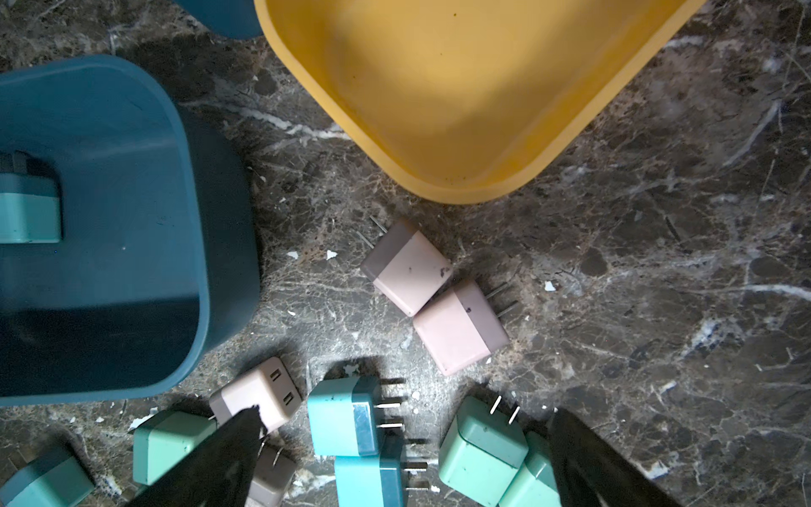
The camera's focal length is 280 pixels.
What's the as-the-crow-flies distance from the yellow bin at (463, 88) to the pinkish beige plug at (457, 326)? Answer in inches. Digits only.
5.5
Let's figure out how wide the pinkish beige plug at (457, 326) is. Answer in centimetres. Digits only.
4.5
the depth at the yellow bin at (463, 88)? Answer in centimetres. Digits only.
18.3
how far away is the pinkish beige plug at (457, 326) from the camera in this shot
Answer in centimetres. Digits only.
16.9
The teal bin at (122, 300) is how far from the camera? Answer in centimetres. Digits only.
21.9
